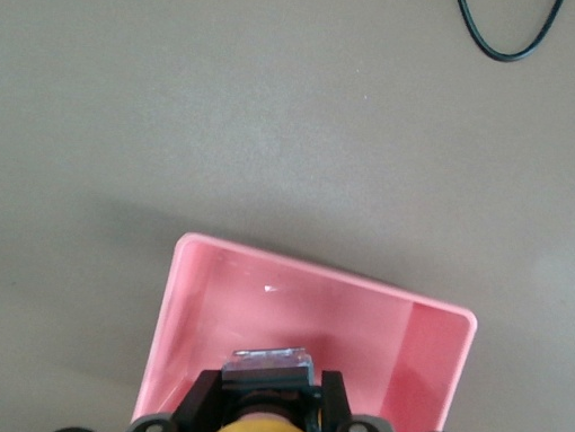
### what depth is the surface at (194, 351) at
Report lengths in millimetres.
270 mm

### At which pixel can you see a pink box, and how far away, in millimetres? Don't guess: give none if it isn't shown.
(435, 356), 224 mm

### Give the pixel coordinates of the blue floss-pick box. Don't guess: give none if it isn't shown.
none

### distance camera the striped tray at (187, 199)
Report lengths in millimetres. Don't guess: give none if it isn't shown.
none

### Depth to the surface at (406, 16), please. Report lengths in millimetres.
264 mm

